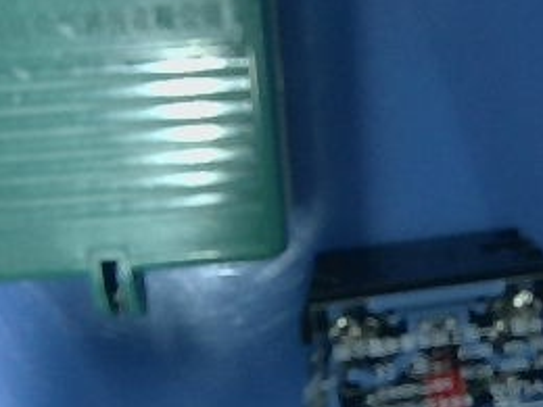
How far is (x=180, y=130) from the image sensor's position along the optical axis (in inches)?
4.72

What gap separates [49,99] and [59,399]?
0.193ft

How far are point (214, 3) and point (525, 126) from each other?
5.5cm

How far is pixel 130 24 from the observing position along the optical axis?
117mm

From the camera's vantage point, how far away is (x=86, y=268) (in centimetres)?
12.4

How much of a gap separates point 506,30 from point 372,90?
22 mm

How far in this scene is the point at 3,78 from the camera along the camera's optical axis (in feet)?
0.390

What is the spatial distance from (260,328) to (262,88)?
49mm

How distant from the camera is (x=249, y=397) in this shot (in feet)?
0.516

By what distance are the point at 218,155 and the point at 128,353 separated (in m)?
0.049

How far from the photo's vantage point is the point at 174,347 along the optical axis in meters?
0.156

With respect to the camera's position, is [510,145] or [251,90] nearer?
[251,90]

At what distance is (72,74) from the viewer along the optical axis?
0.389 ft

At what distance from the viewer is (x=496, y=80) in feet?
0.471

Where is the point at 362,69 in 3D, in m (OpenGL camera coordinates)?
(0.014, 0.020, -0.144)

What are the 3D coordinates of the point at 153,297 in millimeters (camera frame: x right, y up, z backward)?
(-18, -15, -155)

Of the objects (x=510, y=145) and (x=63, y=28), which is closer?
(x=63, y=28)

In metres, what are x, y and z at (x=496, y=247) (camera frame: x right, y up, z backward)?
(0.033, -0.006, -0.138)

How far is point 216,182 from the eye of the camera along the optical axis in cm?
12.1

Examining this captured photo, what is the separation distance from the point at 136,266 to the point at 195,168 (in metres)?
0.015
